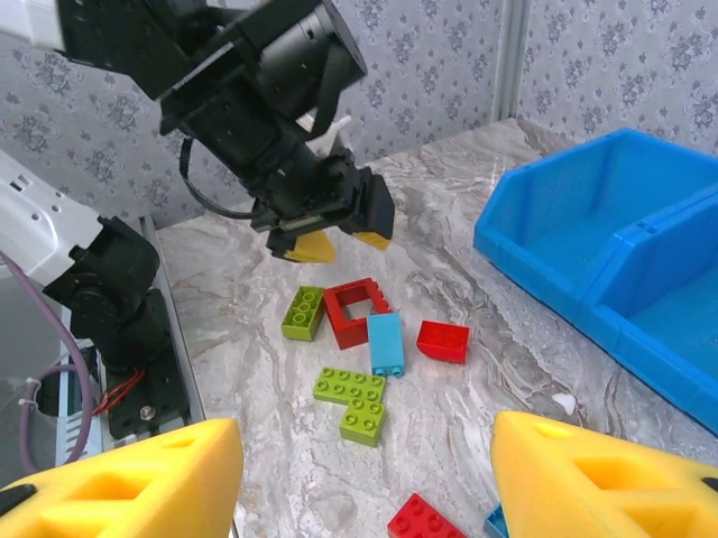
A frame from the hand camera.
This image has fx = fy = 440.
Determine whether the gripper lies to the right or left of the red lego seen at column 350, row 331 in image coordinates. right
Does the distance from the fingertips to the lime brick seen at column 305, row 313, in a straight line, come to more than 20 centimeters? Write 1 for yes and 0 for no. 1
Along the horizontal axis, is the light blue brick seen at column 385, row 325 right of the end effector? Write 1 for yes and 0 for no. 1
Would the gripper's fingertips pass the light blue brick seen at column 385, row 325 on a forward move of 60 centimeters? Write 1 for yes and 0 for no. 1
